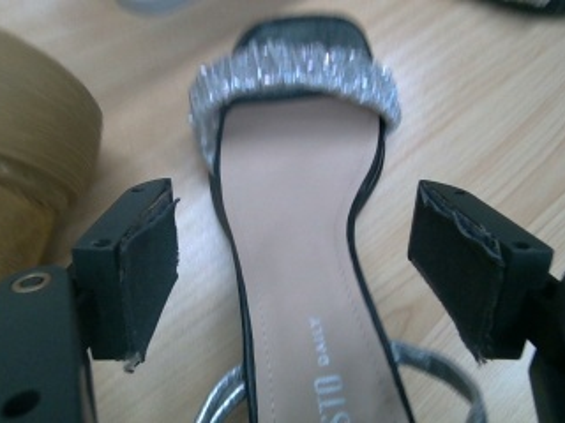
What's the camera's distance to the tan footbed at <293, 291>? 14.3 centimetres
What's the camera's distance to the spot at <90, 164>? 15.5 centimetres
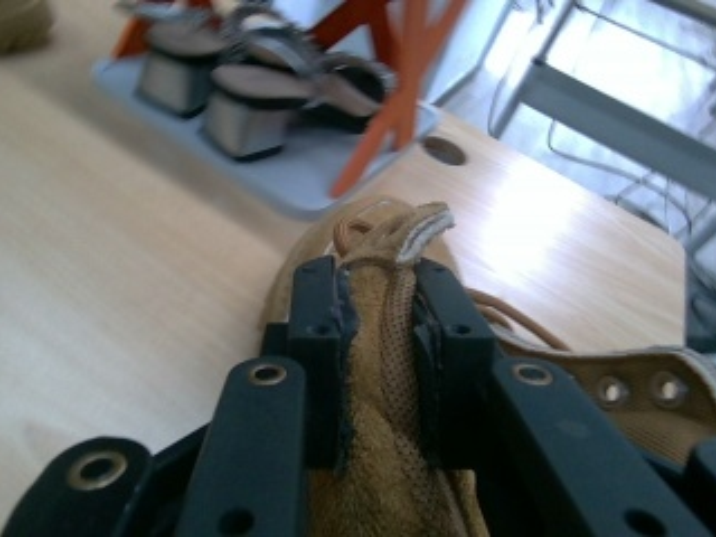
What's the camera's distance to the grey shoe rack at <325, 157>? 40.3 centimetres
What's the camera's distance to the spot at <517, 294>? 37.3 centimetres
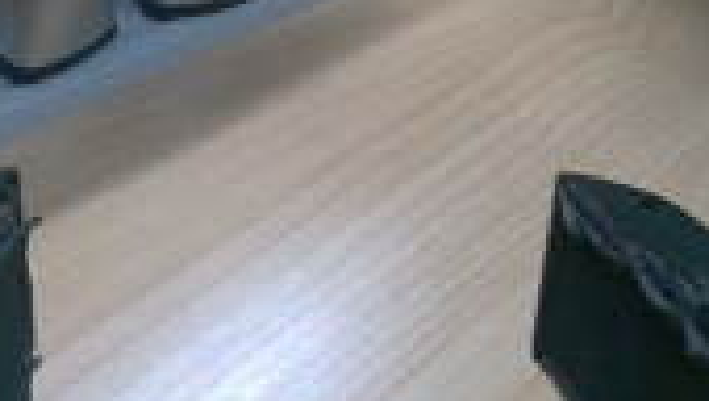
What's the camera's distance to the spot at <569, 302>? 10.8 centimetres
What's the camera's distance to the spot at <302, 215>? 32.0 centimetres
